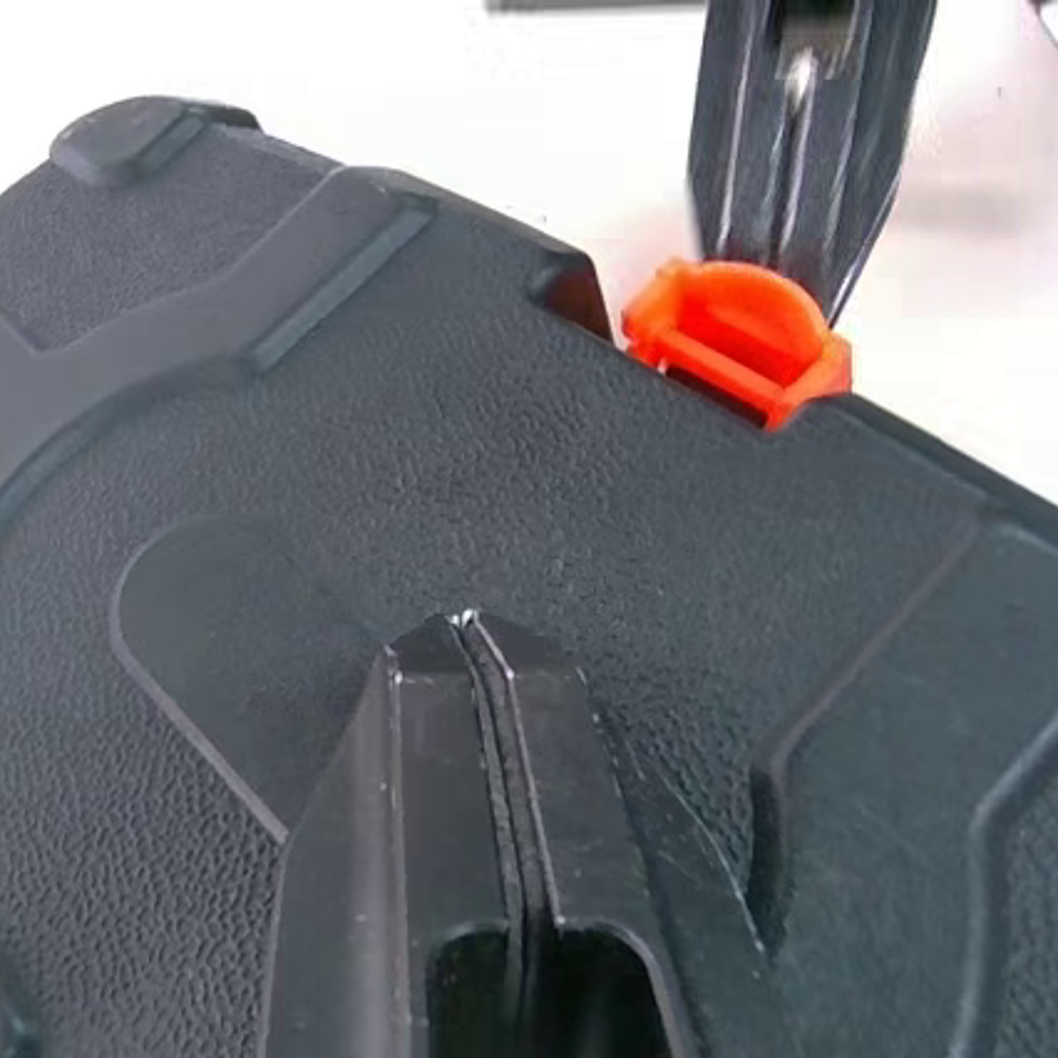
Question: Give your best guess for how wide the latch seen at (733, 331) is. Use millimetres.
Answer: 17 mm.

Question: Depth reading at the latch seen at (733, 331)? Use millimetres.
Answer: 125 mm.

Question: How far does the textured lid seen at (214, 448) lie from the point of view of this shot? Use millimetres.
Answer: 140 mm.

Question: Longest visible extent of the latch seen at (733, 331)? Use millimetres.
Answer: 29 mm.

